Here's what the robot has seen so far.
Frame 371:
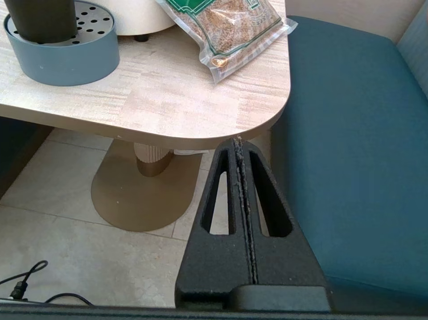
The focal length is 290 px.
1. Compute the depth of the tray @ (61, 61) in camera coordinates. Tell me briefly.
The depth at the tray @ (61, 61) is 30.8 centimeters.
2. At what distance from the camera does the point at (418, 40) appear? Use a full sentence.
The range from the camera to the point at (418, 40) is 108.5 centimeters.
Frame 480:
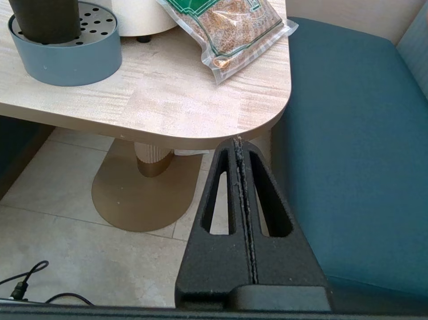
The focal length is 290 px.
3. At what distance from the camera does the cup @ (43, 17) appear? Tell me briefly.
The cup @ (43, 17) sits 28.5 centimeters from the camera.
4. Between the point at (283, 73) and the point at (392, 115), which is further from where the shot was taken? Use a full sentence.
In this photo, of the point at (392, 115) and the point at (283, 73), the more distant one is the point at (392, 115).
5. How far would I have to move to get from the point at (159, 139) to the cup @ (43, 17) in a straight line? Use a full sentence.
As the crow flies, the point at (159, 139) to the cup @ (43, 17) is 16.9 centimeters.
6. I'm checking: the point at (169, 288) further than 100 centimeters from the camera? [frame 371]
No.
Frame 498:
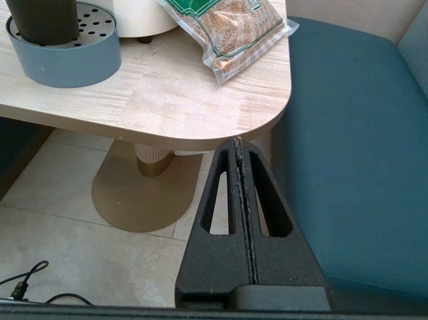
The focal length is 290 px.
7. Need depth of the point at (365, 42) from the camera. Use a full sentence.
In this image, the depth of the point at (365, 42) is roughly 114.9 centimeters.
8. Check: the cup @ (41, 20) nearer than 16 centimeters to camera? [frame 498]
No.
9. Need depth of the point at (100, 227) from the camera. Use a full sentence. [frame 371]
The camera sees the point at (100, 227) at a depth of 92.6 centimeters.
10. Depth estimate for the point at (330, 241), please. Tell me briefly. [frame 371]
The point at (330, 241) is at a depth of 57.8 centimeters.
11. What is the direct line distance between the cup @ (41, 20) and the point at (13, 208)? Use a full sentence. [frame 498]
The 3D distance between the cup @ (41, 20) and the point at (13, 208) comes to 87.6 centimeters.
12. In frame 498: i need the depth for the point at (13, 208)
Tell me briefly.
The point at (13, 208) is at a depth of 93.4 centimeters.
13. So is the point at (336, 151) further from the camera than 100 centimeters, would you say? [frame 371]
No.
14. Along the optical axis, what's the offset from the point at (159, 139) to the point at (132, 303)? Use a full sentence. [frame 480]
The distance from the camera to the point at (132, 303) exceeds that to the point at (159, 139) by 51.1 centimeters.
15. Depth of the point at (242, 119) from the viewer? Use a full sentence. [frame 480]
The distance between the lens and the point at (242, 119) is 33.5 centimeters.
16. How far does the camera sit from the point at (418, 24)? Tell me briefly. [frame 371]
The depth at the point at (418, 24) is 109.2 centimeters.
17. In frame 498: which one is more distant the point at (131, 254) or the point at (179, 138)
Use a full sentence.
Depth comparison of the point at (131, 254) and the point at (179, 138): the farther is the point at (131, 254).
